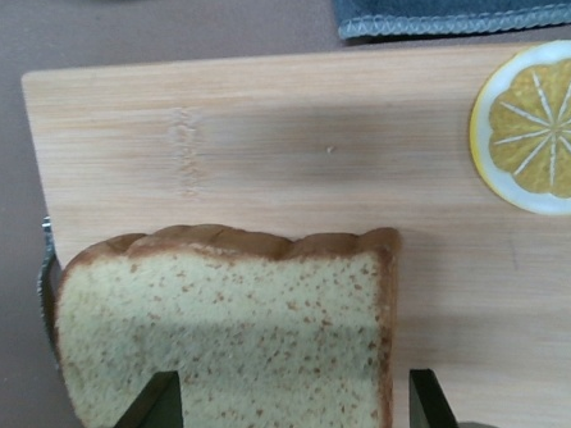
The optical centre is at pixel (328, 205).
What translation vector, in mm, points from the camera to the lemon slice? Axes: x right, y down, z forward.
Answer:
(78, -28, 164)
